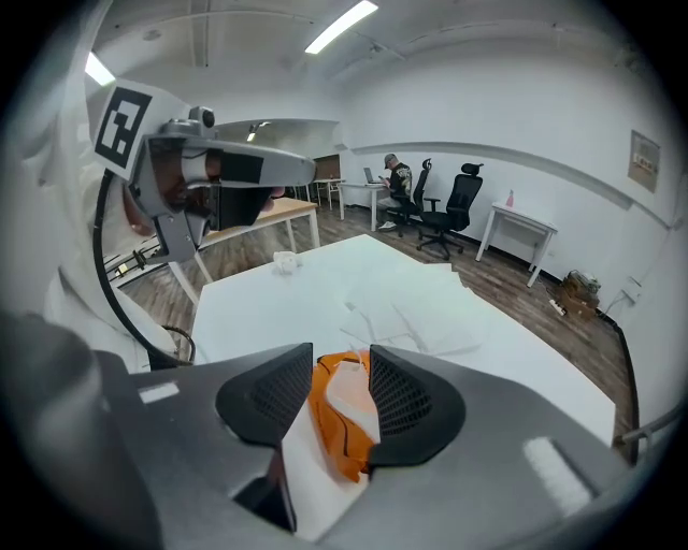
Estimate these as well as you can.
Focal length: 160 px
Tell me the distance from the viewpoint to the point at x=459, y=165.
a: 1.612 meters b: 2.542 meters
Answer:
a
how far the point at x=201, y=332 from the point at x=267, y=129
a: 6.258 meters b: 11.679 meters
Answer:
a
What's the camera depth reading for the point at x=449, y=186?
a: 3.128 meters b: 1.843 meters
Answer:
b
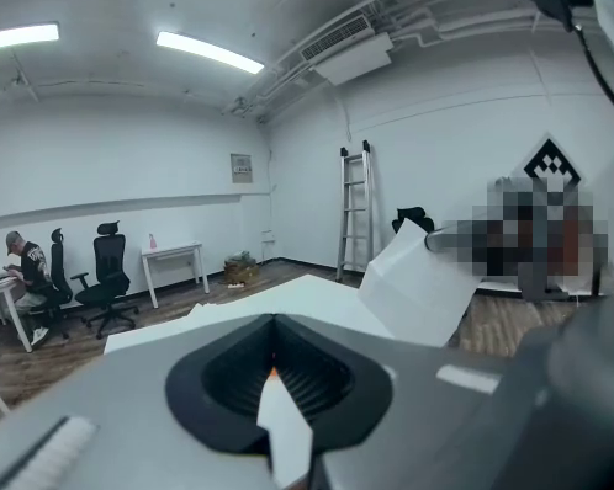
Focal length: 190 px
Tell me the distance from the viewpoint to the point at x=338, y=319.
a: 0.256 meters b: 0.554 meters
Answer:
b
how far the point at x=164, y=283 from the point at x=338, y=319
a: 5.511 meters b: 2.511 meters
Answer:
b
What's the camera depth reading for the point at x=162, y=180?
a: 3.554 meters b: 1.790 meters
Answer:
b
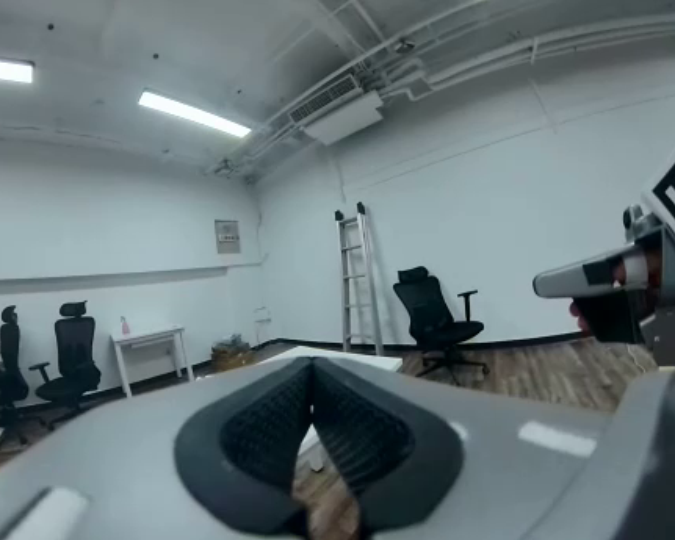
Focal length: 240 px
Tell me the distance from the viewpoint to the point at x=256, y=229.
a: 7.427 meters b: 3.430 meters
Answer:
b
how far the point at x=268, y=115 from the point at x=303, y=313
a: 1.470 meters b: 2.607 meters c: 4.623 meters
Answer:
b
What's the camera depth reading for the point at x=110, y=172?
a: 1.735 meters b: 3.452 meters
Answer:
a
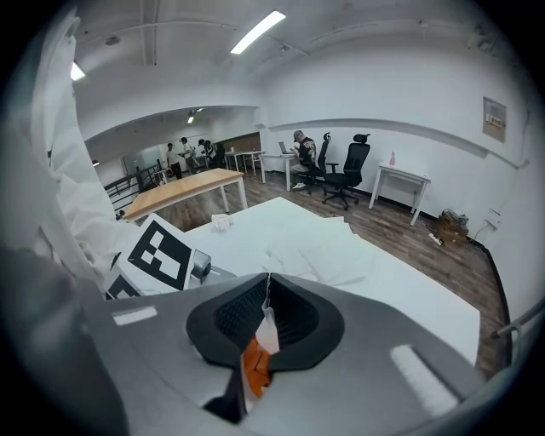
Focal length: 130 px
Tell me the distance from the viewpoint to the point at x=226, y=266.
a: 0.164 meters b: 0.318 meters
Answer:
b
how far the point at x=231, y=243 from the point at x=226, y=266
a: 0.092 meters b: 0.168 meters c: 0.050 meters d: 0.309 meters
Answer:
a
What's the camera depth reading for the point at x=219, y=161?
a: 3.651 meters b: 7.564 meters
Answer:
a
